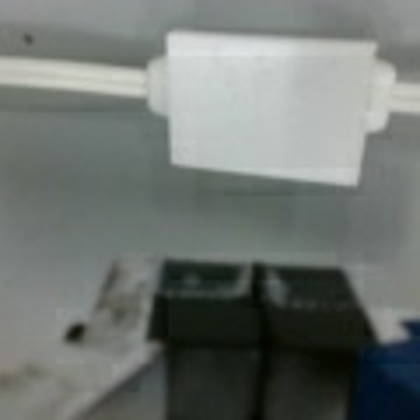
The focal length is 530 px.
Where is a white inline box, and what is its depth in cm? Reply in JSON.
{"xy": [264, 110], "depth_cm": 11.5}
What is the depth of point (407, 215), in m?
0.154
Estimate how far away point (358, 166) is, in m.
0.119
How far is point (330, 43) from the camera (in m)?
0.109
